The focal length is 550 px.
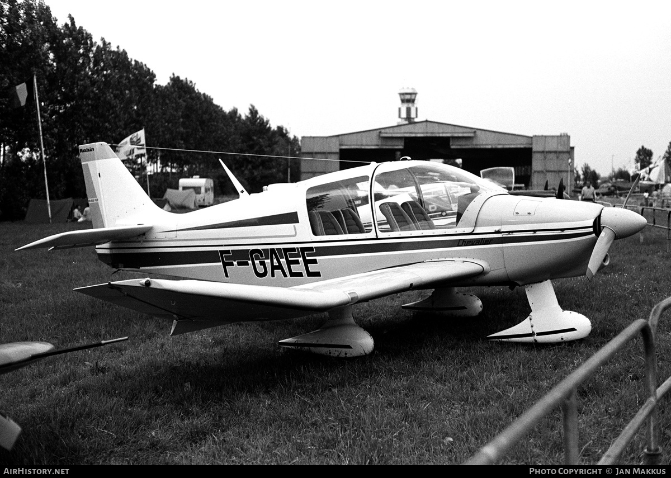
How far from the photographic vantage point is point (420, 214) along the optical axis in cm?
632

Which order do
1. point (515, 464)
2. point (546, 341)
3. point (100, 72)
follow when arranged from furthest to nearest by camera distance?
1. point (100, 72)
2. point (546, 341)
3. point (515, 464)

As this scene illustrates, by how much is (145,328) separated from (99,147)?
9.42 feet

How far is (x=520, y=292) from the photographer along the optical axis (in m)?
8.26

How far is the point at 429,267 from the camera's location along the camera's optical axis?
5.84 m

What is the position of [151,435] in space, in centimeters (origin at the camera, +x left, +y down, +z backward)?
(132, 141, -395)

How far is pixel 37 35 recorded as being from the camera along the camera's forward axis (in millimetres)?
32469

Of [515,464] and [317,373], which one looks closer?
[515,464]

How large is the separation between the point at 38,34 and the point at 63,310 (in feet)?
101

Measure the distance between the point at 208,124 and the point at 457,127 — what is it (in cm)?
4316

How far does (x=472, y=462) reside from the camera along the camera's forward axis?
58.2 inches

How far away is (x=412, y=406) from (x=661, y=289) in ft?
17.7

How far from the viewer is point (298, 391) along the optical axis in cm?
473

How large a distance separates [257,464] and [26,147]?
37537mm

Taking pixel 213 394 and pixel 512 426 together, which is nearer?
pixel 512 426

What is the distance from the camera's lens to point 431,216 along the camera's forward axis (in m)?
6.32

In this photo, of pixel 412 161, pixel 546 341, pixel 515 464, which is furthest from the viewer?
pixel 412 161

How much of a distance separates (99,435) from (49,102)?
125 ft

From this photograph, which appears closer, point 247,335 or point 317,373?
point 317,373

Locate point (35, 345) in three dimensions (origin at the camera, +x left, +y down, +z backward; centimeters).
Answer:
(185, 66, -339)

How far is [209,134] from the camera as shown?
70.4 meters

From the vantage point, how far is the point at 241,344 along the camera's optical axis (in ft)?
20.7

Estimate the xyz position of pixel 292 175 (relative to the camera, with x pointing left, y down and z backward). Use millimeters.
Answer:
(5753, -8498, -74125)
